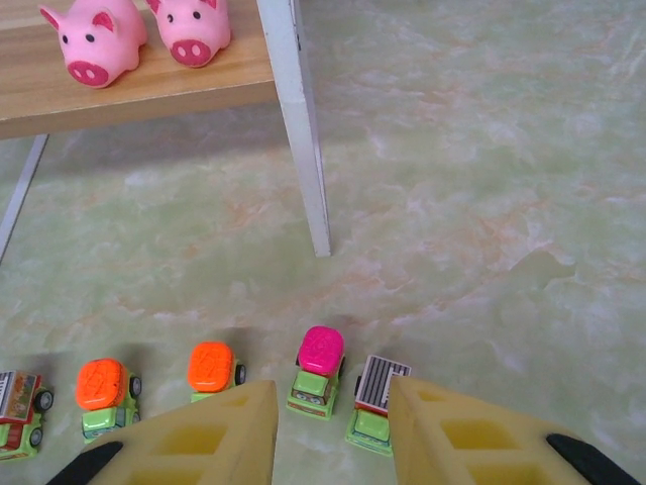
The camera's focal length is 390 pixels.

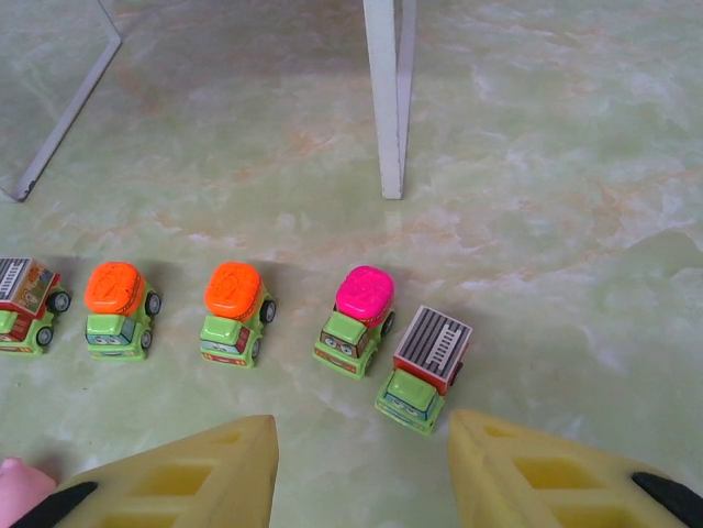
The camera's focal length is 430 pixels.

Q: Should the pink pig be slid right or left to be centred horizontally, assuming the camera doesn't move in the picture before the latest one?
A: Right.
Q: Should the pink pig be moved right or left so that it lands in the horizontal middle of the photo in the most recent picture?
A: Right.
